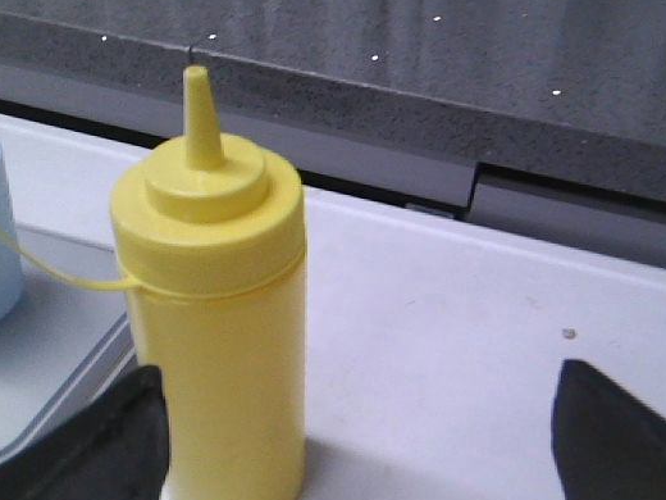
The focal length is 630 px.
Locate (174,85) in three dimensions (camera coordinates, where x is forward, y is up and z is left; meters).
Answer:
(0.496, 0.128, 0.123)

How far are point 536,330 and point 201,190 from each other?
0.885ft

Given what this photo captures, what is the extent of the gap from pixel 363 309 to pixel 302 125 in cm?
16.8

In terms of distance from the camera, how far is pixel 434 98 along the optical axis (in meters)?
0.426

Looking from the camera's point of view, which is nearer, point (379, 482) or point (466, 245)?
point (379, 482)

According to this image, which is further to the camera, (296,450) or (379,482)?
(379,482)

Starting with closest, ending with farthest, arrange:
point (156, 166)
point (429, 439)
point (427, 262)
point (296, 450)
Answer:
point (156, 166) < point (296, 450) < point (429, 439) < point (427, 262)

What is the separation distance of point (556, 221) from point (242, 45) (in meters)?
0.271

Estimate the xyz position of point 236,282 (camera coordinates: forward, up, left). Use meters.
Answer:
(0.194, -0.010, 0.029)

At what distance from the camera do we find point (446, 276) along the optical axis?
428 mm

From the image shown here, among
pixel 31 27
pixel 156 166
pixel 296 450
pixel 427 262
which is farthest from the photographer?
pixel 31 27

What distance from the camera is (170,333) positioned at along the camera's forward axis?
20.9 centimetres

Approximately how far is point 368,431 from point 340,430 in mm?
15

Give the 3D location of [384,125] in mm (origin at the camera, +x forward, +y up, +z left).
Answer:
(448, 89, -37)

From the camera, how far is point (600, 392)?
0.095 metres

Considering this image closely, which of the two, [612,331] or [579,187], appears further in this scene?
[579,187]

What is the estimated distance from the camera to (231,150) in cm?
20.3

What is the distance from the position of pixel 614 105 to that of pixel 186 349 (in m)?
0.351

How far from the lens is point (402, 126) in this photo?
1.453 ft

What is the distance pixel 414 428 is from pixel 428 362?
0.049m

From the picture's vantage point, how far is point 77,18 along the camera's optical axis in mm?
510

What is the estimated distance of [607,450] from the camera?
0.091m

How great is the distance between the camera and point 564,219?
1.504 feet
